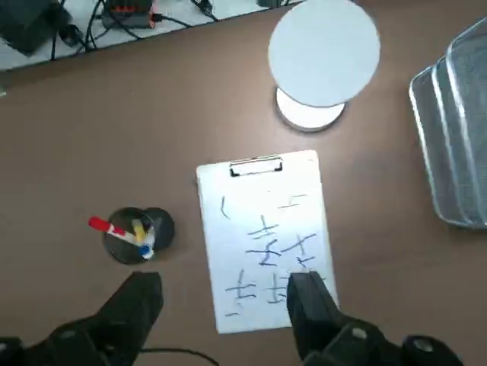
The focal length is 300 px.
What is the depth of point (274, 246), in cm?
53.3
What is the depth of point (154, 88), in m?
0.560
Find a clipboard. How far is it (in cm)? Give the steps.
Pixel: (262, 206)
Endpoints: (255, 158), (279, 327)
Apparent span = sqrt((279 - 255)^2 + (327 - 158)^2) = 171 px
True span: about 30.9 cm
Depth = focal length * true span / apparent span = 300 * 30.9 / 171 = 54.2 cm
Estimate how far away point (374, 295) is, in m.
0.520
